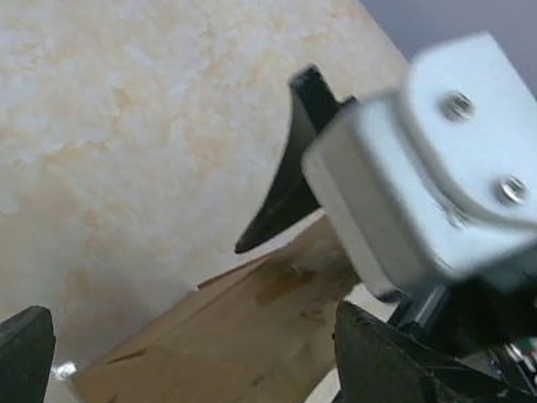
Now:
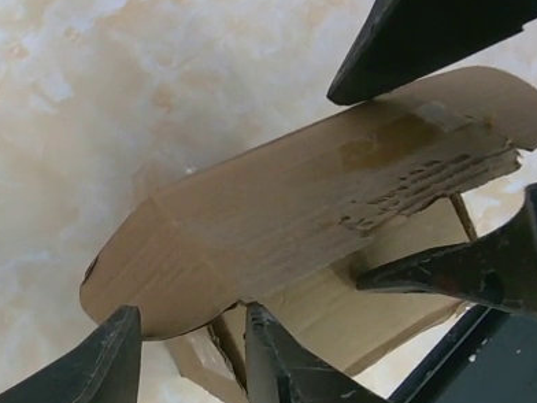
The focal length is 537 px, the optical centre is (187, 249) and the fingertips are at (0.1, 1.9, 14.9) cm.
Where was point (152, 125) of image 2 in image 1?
[83, 239]
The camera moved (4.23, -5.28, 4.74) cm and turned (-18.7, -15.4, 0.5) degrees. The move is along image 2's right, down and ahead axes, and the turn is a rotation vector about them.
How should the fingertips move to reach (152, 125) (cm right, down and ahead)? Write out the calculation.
In image 1: (83, 239)
Lens distortion: small
With the camera's turn undone = (83, 239) rotated by (18.7, 15.4, -0.5) degrees = (227, 57)
Shift in x = 227 - 152 = 75 px
Pixels from centre = 227 - 187 = 40 px
Depth = (focal length * move right - pixels from centre * move ahead) / shift = (537 * 4.23 - 40 * 4.74) / 75 = (2271.51 - 189.6) / 75 = 2081.91 / 75 = 27.8 cm
Right of the camera = (x - centre x) * depth / focal length = (152 - 187) * 27.8 / 537 = -1.8 cm
Down from the camera = (y - centre y) * depth / focal length = (125 - 249) * 27.8 / 537 = -6.4 cm
Offset = (right, down, depth) - fingertips = (-1.8, -6.4, 27.8) - (0.1, 1.9, 14.9) = (-1.9, -8.3, 12.9) cm
Between the fingers? no
